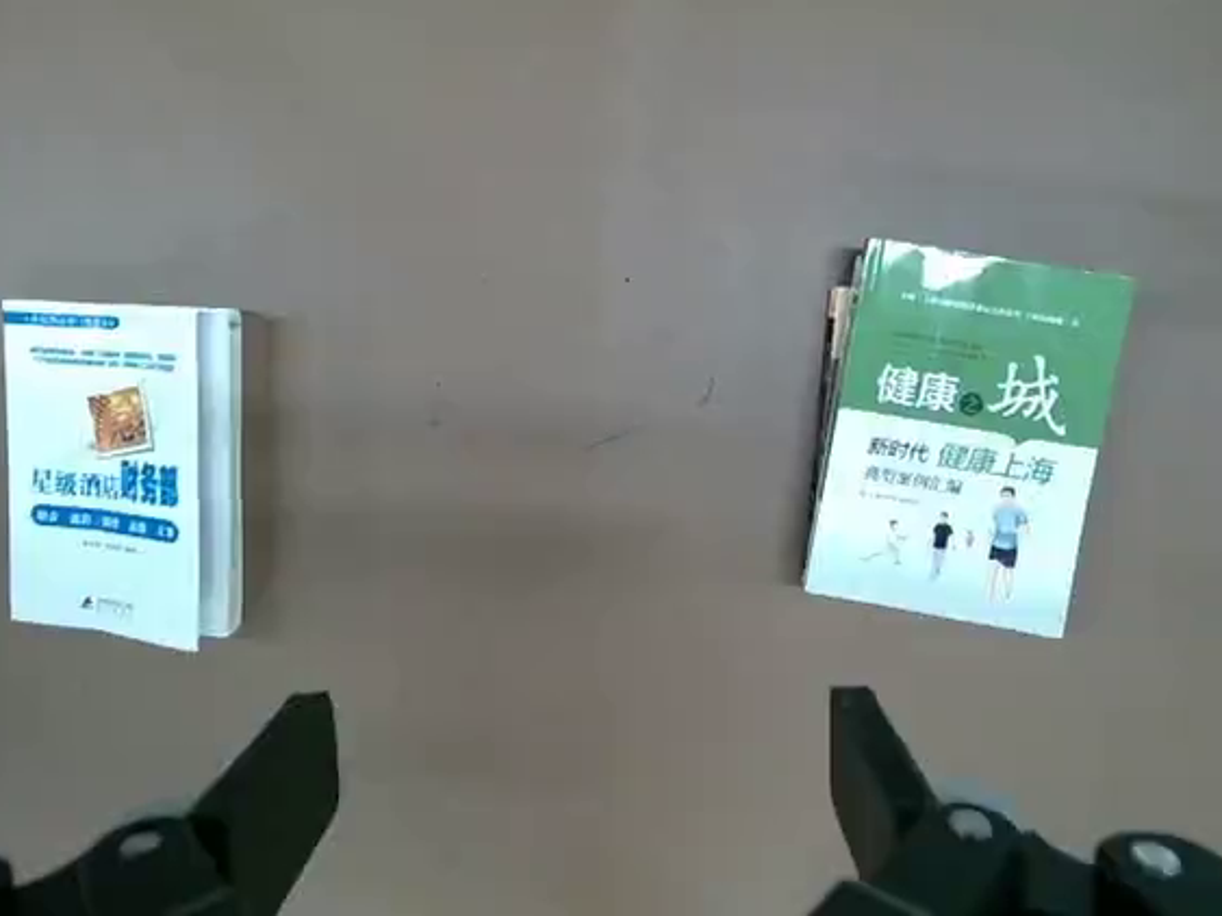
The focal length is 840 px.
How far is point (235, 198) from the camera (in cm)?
60.4
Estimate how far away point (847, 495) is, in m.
0.57
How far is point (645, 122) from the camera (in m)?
0.58
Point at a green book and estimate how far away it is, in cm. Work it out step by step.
Position in the image: (964, 433)
Edges: (922, 613), (989, 256)
Size in pixels = sqrt((989 - 922)^2 + (613 - 256)^2) = 363 px
Real size: about 24.4 cm
Depth = focal length * real size / size in pixels = 840 * 24.4 / 363 = 56.5 cm
